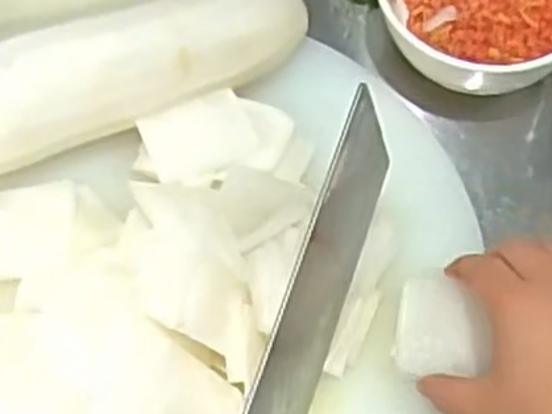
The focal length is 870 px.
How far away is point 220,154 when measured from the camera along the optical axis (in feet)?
1.655

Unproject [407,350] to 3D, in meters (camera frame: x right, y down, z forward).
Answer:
(0.072, 0.078, 0.465)

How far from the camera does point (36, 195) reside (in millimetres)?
518

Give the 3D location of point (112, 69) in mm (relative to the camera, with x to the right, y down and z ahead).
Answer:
(-84, -71, 489)

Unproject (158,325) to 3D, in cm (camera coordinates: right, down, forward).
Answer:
(-5.7, 5.9, 44.0)

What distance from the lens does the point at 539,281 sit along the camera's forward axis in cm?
40.9

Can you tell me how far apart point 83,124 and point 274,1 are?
13.0 cm

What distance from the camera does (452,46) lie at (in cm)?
55.2

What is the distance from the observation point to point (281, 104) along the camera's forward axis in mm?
526

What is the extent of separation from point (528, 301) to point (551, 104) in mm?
218

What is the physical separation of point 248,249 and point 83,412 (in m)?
0.117

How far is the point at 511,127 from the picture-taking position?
57.3cm

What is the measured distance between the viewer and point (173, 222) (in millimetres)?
470

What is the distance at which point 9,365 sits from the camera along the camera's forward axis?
46.5 cm

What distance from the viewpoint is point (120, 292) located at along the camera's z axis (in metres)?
0.452
